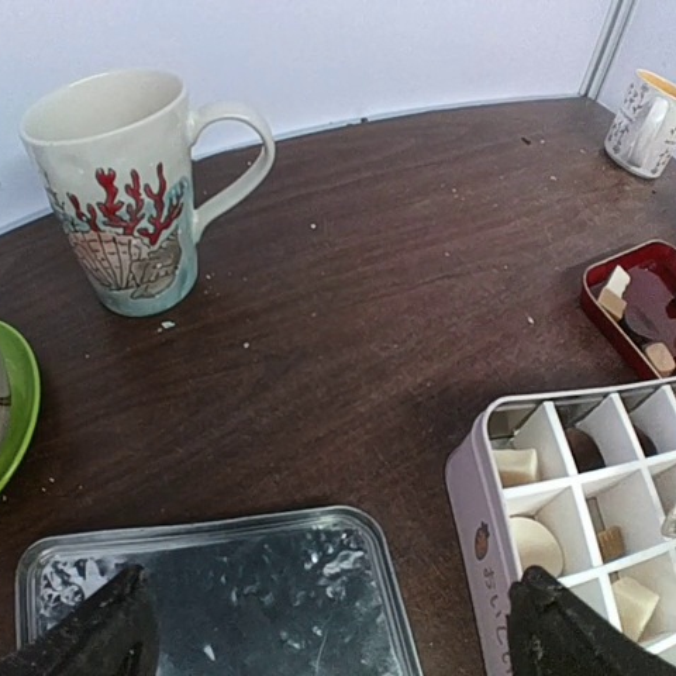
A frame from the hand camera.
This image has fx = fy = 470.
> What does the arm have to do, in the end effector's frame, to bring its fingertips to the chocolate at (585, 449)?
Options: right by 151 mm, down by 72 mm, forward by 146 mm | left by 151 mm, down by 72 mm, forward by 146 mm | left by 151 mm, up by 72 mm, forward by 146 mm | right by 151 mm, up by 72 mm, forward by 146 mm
right by 151 mm, down by 72 mm, forward by 146 mm
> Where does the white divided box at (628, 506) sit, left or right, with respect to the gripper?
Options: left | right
right
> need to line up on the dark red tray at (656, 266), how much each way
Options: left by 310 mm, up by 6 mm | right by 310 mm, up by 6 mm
right by 310 mm, up by 6 mm
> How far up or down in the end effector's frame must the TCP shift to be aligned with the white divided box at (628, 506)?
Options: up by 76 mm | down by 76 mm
down by 76 mm
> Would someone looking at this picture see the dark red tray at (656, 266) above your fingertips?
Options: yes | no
yes
